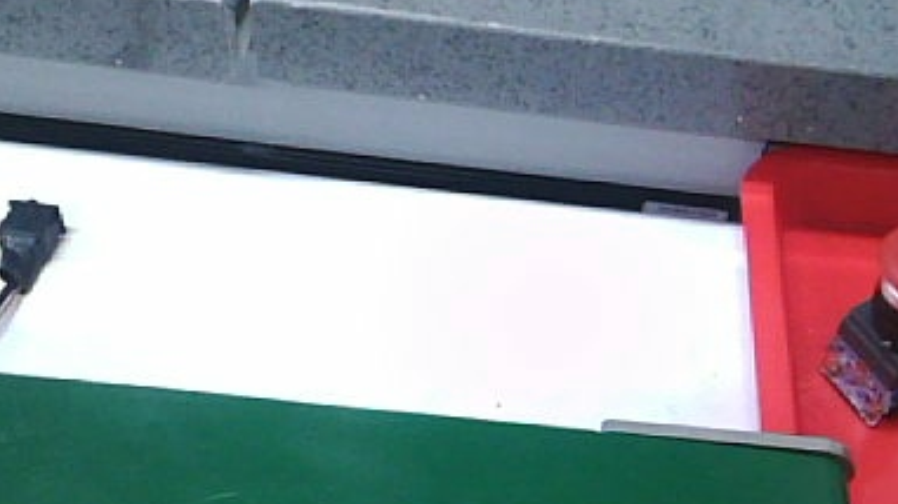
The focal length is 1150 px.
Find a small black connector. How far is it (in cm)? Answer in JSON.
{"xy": [31, 231], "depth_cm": 47.5}
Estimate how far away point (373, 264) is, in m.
0.496
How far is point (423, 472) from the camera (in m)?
0.345
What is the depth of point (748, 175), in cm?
50.3
